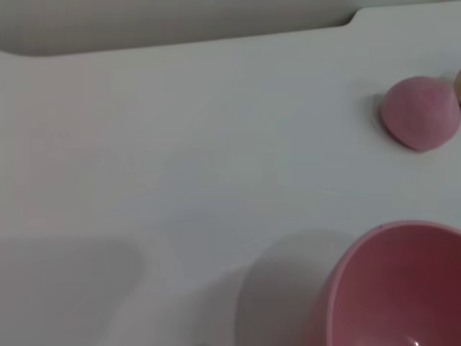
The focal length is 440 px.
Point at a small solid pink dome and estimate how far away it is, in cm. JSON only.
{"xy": [420, 112], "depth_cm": 35.5}
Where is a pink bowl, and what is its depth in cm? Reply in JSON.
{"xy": [391, 293], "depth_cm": 25.3}
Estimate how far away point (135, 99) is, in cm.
30.8
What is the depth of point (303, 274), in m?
0.272
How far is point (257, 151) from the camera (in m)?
0.318
